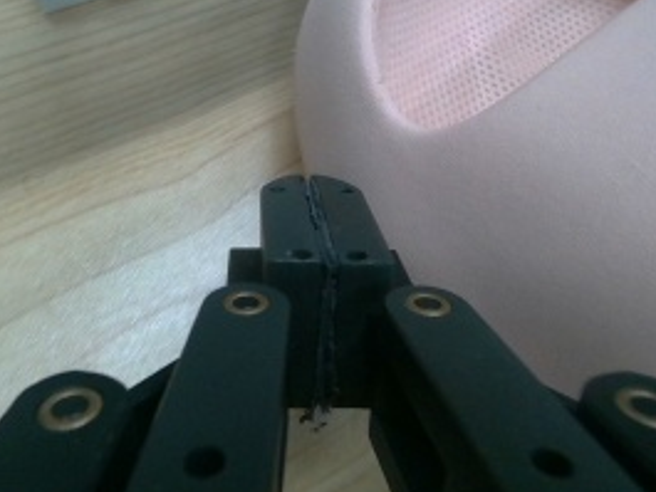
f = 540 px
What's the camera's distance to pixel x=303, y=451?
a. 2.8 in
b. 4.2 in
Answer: b
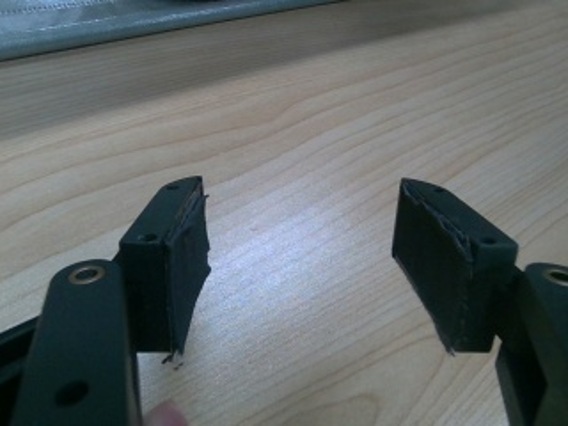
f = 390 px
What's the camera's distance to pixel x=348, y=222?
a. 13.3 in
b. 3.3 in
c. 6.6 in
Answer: c
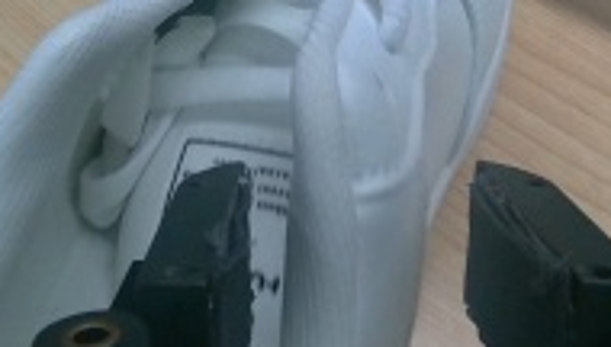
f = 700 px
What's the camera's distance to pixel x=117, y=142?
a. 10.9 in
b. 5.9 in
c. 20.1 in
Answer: b
